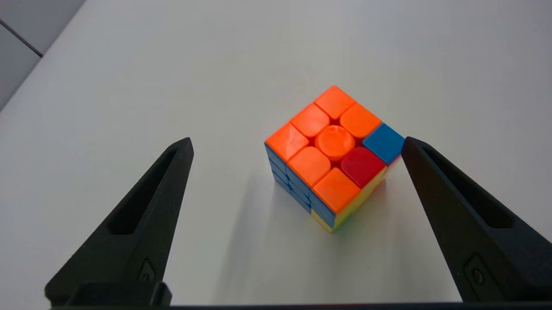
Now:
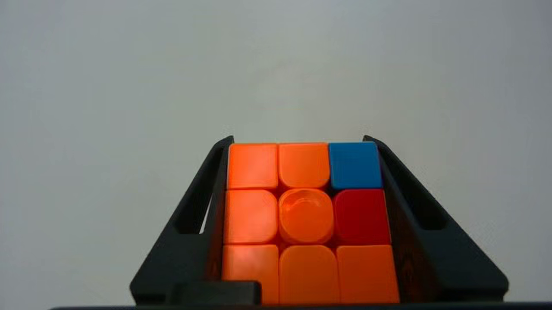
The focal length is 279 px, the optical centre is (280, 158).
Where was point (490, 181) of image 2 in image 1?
[484, 178]
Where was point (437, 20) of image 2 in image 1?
[448, 42]
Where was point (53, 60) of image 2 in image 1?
[134, 73]
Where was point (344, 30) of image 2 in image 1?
[367, 50]
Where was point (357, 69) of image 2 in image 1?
[376, 83]
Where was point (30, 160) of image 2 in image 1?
[119, 148]
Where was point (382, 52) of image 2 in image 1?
[398, 69]
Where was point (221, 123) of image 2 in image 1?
[264, 124]
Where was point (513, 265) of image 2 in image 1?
hidden
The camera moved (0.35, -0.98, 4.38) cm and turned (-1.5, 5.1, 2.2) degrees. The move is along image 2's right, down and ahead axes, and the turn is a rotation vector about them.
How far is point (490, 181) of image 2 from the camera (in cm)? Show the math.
Same point in image 1: (484, 178)
Lens distortion: small
Without the rotation = (484, 178) rotated by (1.5, -5.1, -2.2) degrees = (448, 163)
Disparity in x = 448 - 490 = -42 px
Pixels from centre = 448 - 280 = 168 px
Depth = (focal length * move right - pixels from centre * move ahead) / disparity = (279 * 0.35 - 168 * 4.38) / (-42) = (97.65 - 735.84) / (-42) = -638.19 / (-42) = 15.2 cm
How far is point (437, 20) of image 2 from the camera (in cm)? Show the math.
Same point in image 1: (448, 42)
Lens distortion: small
Without the rotation = (448, 42) rotated by (1.5, -5.1, -2.2) degrees = (413, 33)
Disparity in x = 413 - 437 = -24 px
Pixels from centre = 413 - 280 = 133 px
Depth = (focal length * move right - pixels from centre * move ahead) / disparity = (279 * 0.35 - 133 * 4.38) / (-24) = (97.65 - 582.54) / (-24) = -484.89 / (-24) = 20.2 cm
